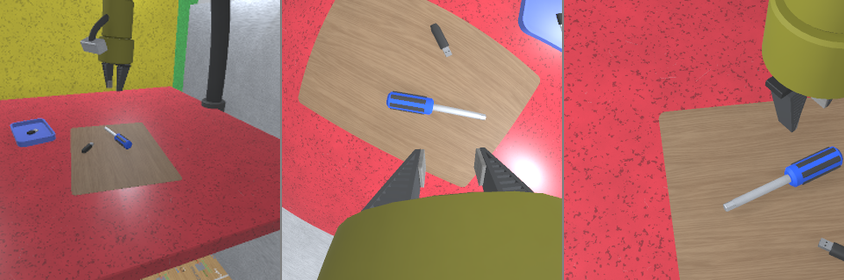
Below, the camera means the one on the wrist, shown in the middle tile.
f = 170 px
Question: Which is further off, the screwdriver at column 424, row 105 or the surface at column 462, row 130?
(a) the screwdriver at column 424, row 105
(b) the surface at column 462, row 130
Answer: (b)

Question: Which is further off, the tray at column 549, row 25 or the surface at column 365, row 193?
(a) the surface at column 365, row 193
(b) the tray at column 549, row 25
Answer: (a)

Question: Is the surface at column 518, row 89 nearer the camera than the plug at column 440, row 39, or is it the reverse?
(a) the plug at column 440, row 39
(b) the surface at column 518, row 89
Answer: (a)

